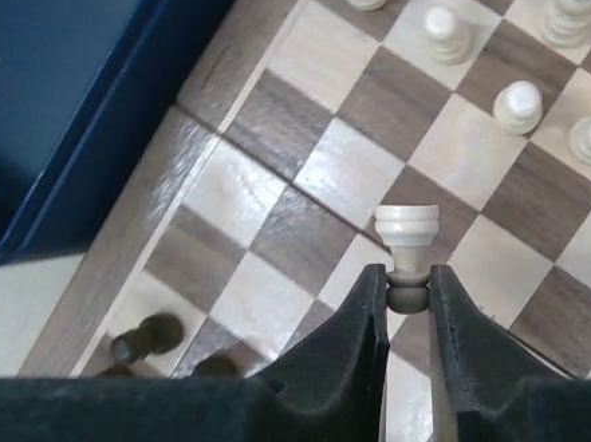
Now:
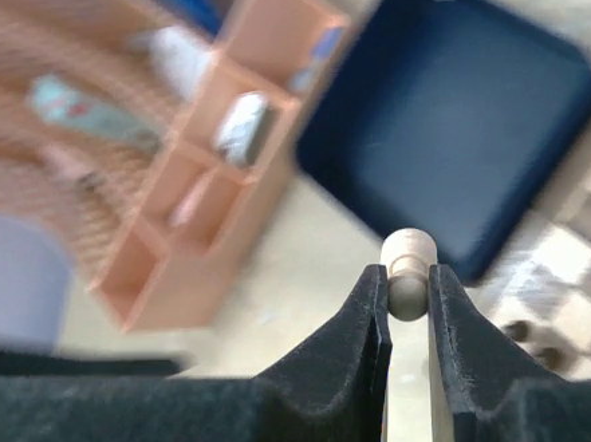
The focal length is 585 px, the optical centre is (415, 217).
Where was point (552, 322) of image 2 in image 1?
[214, 312]
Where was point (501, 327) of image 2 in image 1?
[128, 328]
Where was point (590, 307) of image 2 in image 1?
[277, 282]
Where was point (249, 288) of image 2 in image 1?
out of view
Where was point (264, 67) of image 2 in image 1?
out of view
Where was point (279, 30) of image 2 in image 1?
out of view
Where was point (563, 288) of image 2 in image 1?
[231, 252]
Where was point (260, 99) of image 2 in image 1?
out of view
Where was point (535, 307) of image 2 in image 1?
[186, 288]
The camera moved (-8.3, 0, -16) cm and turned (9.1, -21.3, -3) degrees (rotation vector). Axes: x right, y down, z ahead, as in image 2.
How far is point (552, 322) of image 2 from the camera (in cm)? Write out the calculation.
Same point in image 1: (214, 312)
Lens distortion: small
With the camera's turn undone = (214, 312) rotated by (-9.1, 21.3, 3) degrees = (429, 398)
Disparity in x = 429 - 552 = -123 px
Pixels from centre = 429 - 415 = 14 px
Depth = (focal length · move right - pixels from centre · move ahead) / disparity = (585 · (-8.3) - 14 · (-16)) / (-123) = (-4855.5 - (-224)) / (-123) = -4631.5 / (-123) = 37.7 cm
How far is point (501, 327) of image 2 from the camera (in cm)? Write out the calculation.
Same point in image 1: (128, 328)
Lens distortion: small
With the camera's turn undone = (128, 328) rotated by (-9.1, 21.3, 3) degrees = (353, 403)
Disparity in x = 353 - 501 = -148 px
Pixels from centre = 353 - 415 = -62 px
Depth = (focal length · move right - pixels from centre · move ahead) / disparity = (585 · (-8.3) - (-62) · (-16)) / (-148) = (-4855.5 - 992) / (-148) = -5847.5 / (-148) = 39.5 cm
